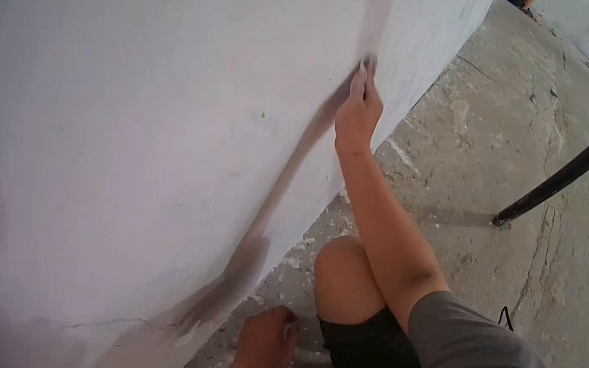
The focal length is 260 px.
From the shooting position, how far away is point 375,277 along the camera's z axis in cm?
36.1

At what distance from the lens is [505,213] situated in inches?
29.11

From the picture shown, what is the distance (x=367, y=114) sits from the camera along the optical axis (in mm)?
355

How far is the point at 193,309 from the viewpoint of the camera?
0.427 m

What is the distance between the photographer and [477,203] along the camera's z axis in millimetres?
866

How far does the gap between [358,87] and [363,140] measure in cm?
8.0

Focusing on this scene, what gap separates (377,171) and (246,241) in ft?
0.845

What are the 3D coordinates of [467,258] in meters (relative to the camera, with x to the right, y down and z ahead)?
(0.611, 0.279, 0.764)

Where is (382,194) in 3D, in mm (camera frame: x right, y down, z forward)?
(122, 15, 350)

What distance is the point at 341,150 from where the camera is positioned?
0.375 metres

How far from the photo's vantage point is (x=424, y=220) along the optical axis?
0.853 m

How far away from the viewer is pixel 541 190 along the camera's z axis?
570mm

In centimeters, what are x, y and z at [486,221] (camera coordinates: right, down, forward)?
(75.1, 15.6, 82.2)

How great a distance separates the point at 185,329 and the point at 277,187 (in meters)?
0.359

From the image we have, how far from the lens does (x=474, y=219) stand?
0.838m
